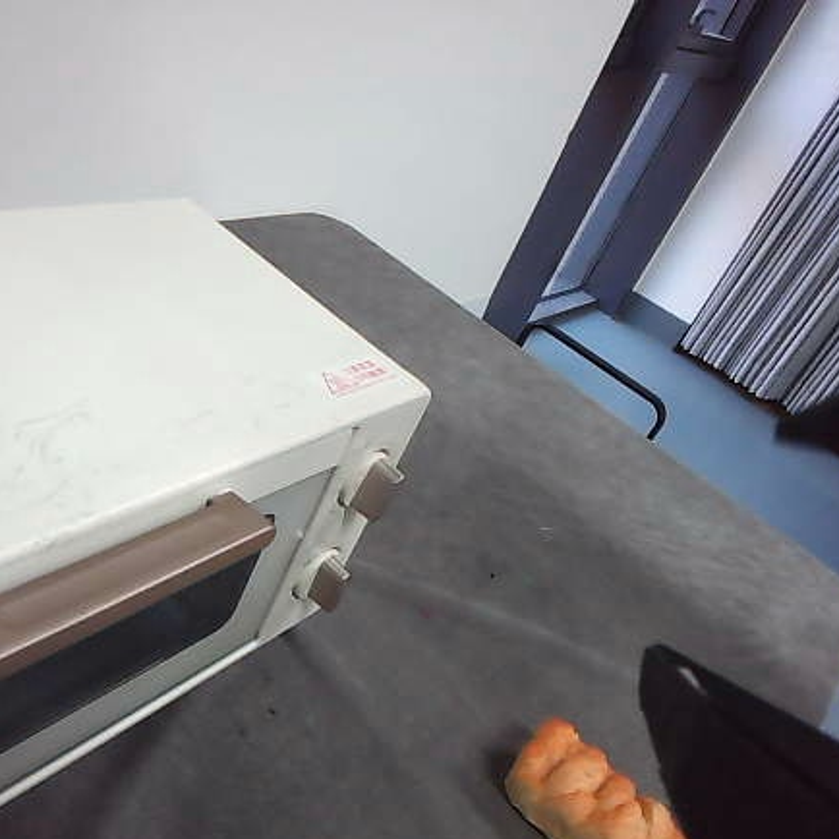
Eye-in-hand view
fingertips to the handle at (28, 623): 178 mm.
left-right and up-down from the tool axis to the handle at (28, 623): 92 mm to the left / 71 mm down.
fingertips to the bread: 433 mm.
